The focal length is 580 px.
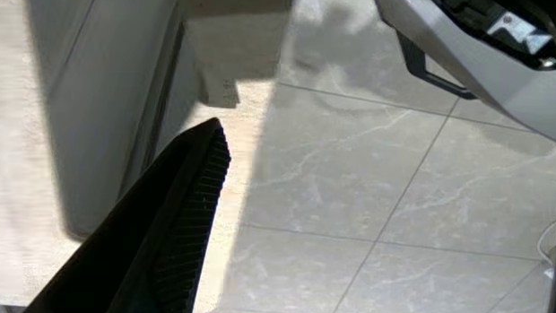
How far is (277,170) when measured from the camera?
4.855ft

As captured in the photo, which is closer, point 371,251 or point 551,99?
point 551,99

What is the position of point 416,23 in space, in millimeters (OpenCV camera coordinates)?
(200, -193, 817)

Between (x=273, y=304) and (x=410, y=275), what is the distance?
1.647 feet

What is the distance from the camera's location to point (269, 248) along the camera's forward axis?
1.772m

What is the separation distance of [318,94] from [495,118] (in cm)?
41.4

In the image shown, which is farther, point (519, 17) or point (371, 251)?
point (371, 251)

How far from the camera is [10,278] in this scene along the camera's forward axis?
0.758 feet

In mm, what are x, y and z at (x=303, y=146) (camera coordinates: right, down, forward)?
(65, -24, 1398)

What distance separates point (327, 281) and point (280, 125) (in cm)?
77.3

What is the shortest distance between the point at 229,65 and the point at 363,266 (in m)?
1.757

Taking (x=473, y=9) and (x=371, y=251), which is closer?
(x=473, y=9)

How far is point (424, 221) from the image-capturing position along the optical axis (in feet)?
5.317

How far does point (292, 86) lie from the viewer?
4.090ft

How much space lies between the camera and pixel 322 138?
1371mm

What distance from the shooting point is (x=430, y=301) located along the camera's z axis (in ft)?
6.657

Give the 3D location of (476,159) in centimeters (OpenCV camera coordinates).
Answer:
(49.7, 0.6, 139.2)

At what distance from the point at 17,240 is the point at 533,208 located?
1571mm

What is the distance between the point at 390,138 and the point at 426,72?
1.434ft

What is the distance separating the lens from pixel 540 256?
1755 millimetres

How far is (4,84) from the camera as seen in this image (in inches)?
6.11
